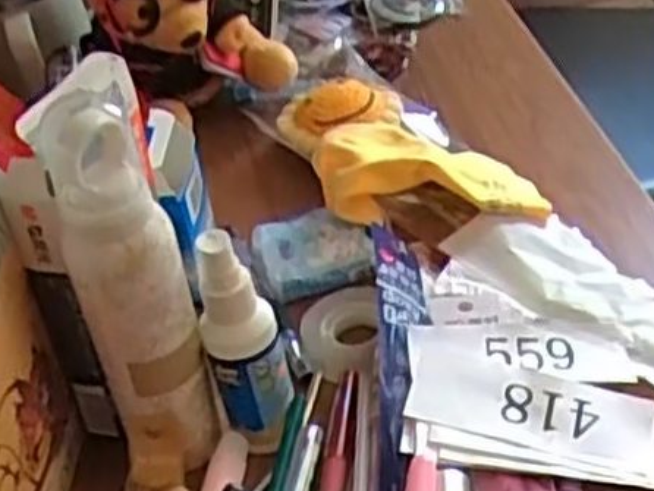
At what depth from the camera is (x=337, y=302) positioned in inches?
22.14

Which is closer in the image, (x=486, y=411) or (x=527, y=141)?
(x=486, y=411)

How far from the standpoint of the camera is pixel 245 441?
1.608 ft

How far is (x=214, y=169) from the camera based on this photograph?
2.520 ft

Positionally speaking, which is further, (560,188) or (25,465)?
(560,188)

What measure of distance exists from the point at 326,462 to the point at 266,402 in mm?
39

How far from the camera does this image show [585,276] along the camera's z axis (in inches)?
21.89

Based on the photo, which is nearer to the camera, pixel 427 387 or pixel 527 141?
pixel 427 387

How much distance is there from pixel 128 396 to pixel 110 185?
4.32 inches

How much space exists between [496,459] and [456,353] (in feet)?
0.211

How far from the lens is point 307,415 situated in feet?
1.673

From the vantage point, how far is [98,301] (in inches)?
16.91

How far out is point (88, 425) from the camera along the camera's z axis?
1.699 ft

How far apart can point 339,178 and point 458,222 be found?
7.6 cm

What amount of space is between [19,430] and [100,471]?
0.089 meters

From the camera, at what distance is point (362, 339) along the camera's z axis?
0.555 m

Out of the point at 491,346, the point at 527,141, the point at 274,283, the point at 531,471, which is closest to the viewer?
the point at 531,471

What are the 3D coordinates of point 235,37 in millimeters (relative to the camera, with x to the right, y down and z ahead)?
(-65, -148, 757)

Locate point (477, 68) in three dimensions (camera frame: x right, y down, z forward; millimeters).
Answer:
(113, -133, 784)

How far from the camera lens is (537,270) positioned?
0.557 m

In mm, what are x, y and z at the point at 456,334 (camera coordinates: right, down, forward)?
(63, 44, 508)

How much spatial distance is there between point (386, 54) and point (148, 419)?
435mm

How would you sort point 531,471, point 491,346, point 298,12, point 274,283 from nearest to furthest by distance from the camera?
1. point 531,471
2. point 491,346
3. point 274,283
4. point 298,12
